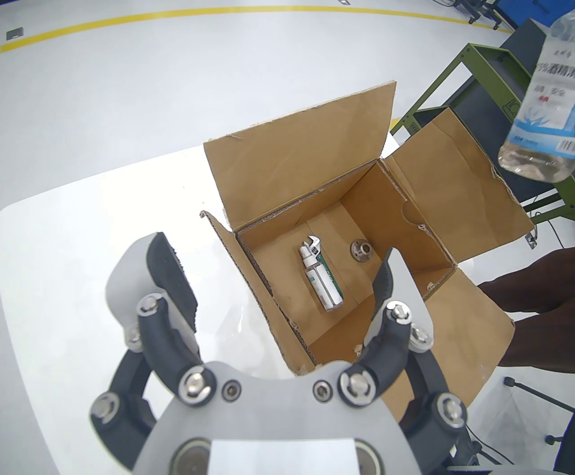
Report the depth value at point (432, 67). (in meters) A rough figure will do. -> approximately 2.10 m
If you stretched a string from the desk at pixel (90, 216) straight to the box at pixel (305, 148), how long would it be? (in meters) A rough figure will do. -> approximately 0.43 m
From this vantage point, how far off is the box at pixel (305, 148)? (in meters) A rough figure will do. -> approximately 0.28 m
